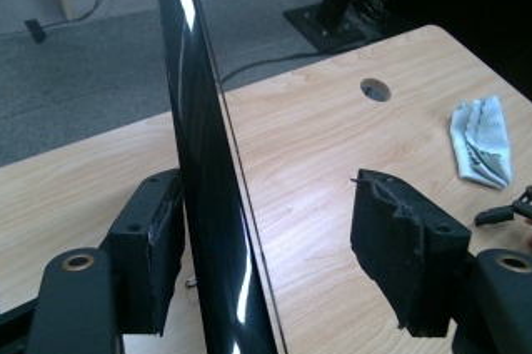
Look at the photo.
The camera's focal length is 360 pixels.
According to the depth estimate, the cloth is fifty centimetres from the camera.
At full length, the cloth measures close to twelve centimetres.
